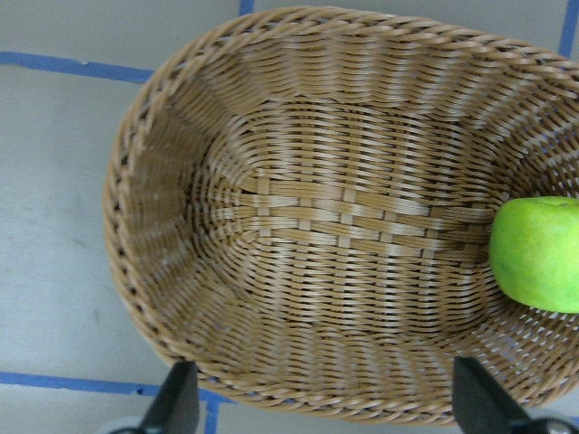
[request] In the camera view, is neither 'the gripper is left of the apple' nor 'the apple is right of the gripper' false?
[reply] yes
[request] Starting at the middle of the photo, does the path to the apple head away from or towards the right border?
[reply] towards
